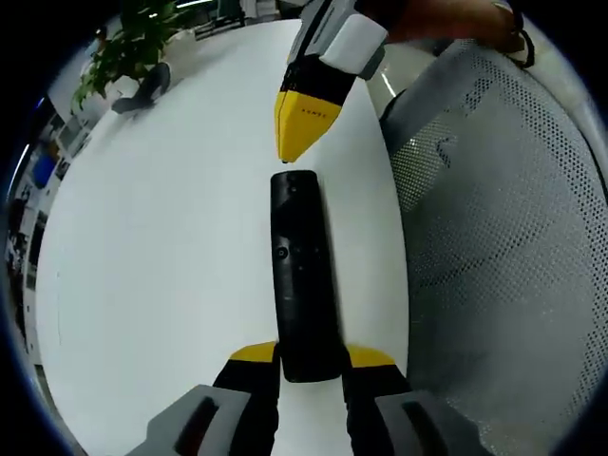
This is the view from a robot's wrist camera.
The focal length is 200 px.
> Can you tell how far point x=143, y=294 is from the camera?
about 13.5 cm
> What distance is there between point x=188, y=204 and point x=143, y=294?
about 9.8 cm
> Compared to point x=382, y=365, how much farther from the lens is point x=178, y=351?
about 4.3 cm
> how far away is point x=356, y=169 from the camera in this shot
about 16.4 cm
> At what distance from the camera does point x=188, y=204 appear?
about 16.1 cm
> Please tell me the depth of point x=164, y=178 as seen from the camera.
about 17.6 cm
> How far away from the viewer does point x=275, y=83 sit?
about 22.7 cm
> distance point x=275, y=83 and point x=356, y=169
about 20.9 cm
